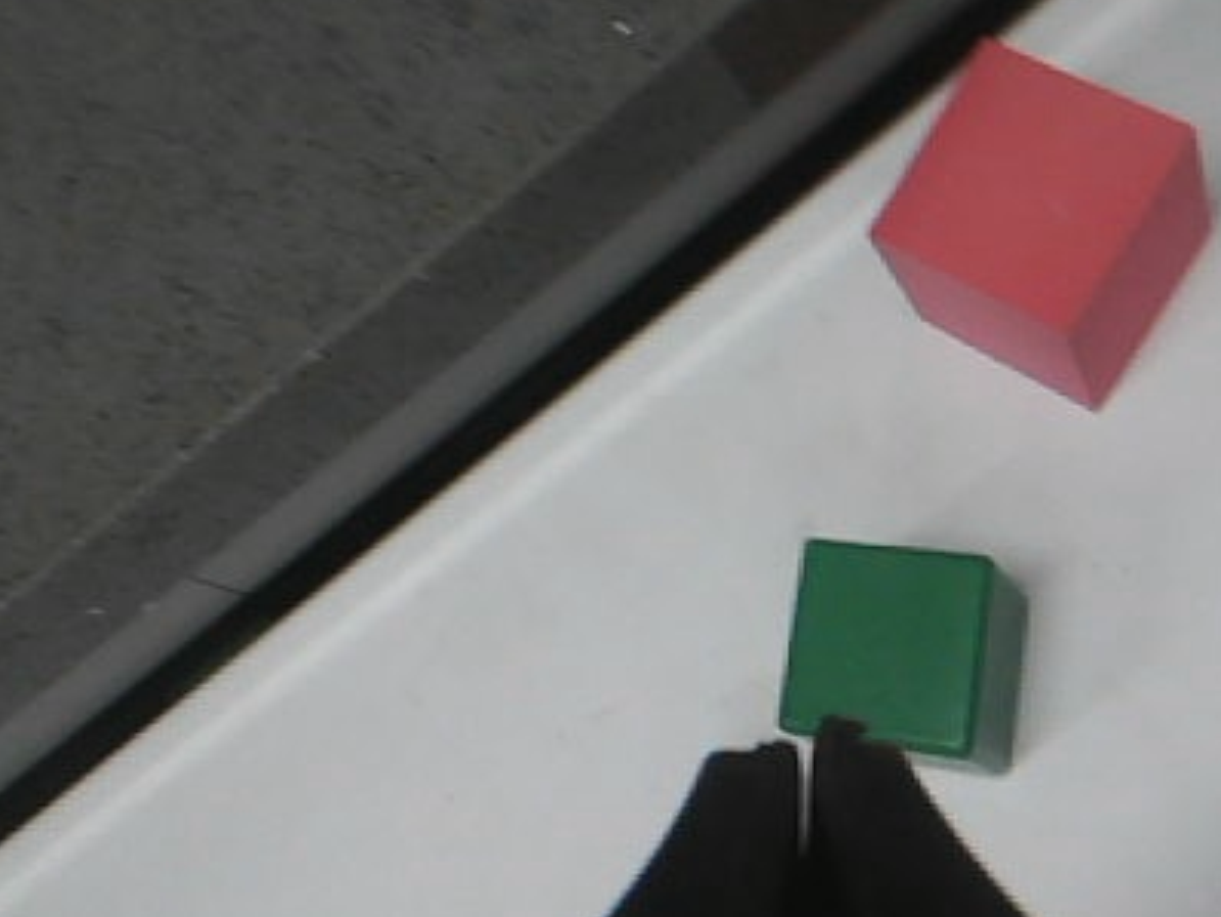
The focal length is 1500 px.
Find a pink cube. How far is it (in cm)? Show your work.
Position in the image: (1038, 231)
Endpoints: (977, 344), (1116, 95)
Size in the image = √((1116 - 977)² + (344 - 95)²) = 285 px
True size ≈ 7.4 cm
Depth = focal length · true size / size in the image = 1500 · 7.4 / 285 = 38.9 cm
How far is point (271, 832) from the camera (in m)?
0.47
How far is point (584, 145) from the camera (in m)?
0.38
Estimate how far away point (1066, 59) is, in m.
0.45
